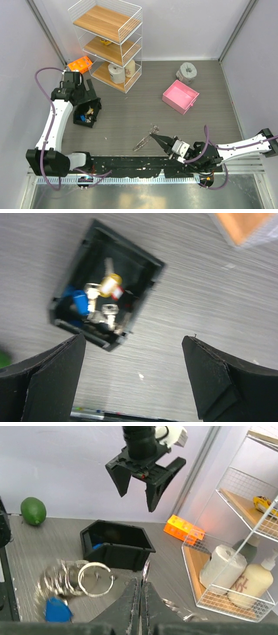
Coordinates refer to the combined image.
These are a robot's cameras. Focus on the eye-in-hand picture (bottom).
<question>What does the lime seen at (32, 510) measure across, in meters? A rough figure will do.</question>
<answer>Somewhere near 0.06 m.</answer>
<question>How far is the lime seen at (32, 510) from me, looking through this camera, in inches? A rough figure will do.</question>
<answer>About 24 in from the camera.</answer>
